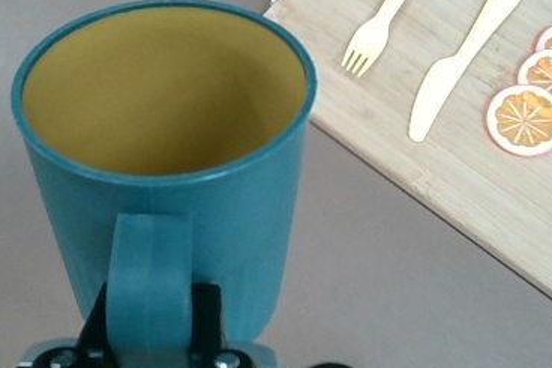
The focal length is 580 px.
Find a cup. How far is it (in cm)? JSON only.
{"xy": [162, 110], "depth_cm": 18.9}
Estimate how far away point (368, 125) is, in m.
0.47
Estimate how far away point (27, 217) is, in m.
0.47
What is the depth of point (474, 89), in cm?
46.9
